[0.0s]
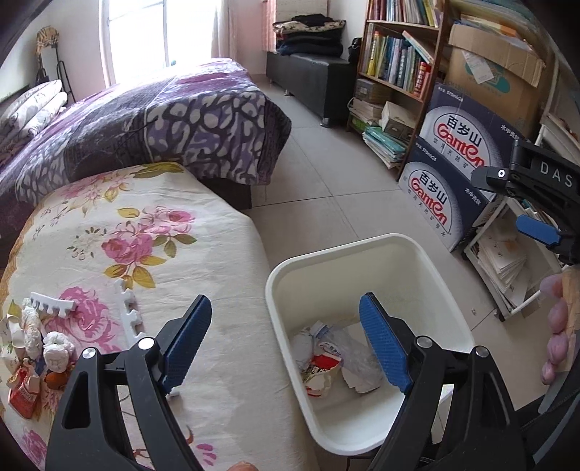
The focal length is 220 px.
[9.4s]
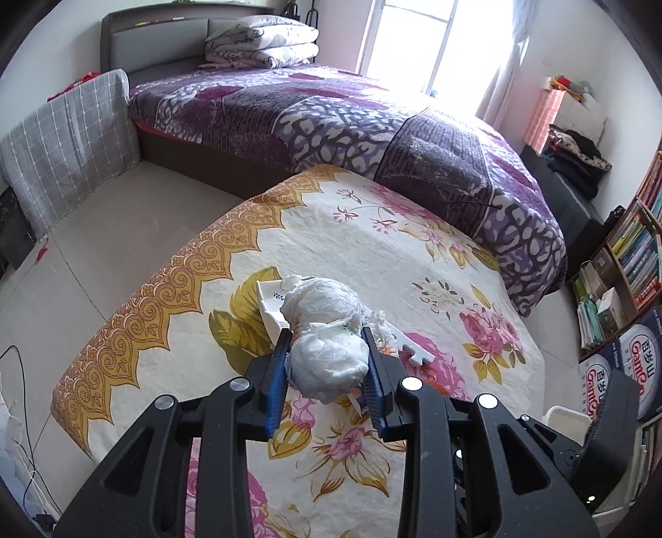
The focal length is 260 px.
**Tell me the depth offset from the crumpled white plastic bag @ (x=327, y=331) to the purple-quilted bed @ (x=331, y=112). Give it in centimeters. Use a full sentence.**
From the camera, the purple-quilted bed @ (x=331, y=112) is more distant than the crumpled white plastic bag @ (x=327, y=331) by 47.2 centimetres.

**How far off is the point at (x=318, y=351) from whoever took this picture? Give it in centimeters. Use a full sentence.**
The depth at the point at (x=318, y=351) is 9.1 centimetres.

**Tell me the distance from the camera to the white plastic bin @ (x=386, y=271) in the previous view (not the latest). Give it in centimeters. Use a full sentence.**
From where the picture was taken, the white plastic bin @ (x=386, y=271) in the previous view (not the latest) is about 32.5 centimetres away.

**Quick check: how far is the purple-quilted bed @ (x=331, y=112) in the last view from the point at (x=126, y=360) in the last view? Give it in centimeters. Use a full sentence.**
The point at (x=126, y=360) in the last view lies at a distance from the purple-quilted bed @ (x=331, y=112) in the last view of about 67.9 centimetres.

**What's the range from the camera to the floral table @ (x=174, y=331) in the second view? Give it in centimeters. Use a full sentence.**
The floral table @ (x=174, y=331) in the second view lies at roughly 25.8 centimetres from the camera.

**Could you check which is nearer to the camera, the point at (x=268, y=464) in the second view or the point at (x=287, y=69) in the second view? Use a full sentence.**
Depth-wise, of the point at (x=268, y=464) in the second view and the point at (x=287, y=69) in the second view, the nearer is the point at (x=268, y=464) in the second view.

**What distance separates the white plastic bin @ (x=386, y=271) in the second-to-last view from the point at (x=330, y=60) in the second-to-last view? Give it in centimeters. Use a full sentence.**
The real-world distance between the white plastic bin @ (x=386, y=271) in the second-to-last view and the point at (x=330, y=60) in the second-to-last view is approximately 116.3 centimetres.

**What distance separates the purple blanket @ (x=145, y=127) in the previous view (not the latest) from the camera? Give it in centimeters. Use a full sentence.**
Along the camera's viewing axis, the purple blanket @ (x=145, y=127) in the previous view (not the latest) is 37.9 centimetres out.

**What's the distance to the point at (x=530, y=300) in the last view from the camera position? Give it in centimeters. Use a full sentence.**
Along the camera's viewing axis, the point at (x=530, y=300) in the last view is 47.2 centimetres out.

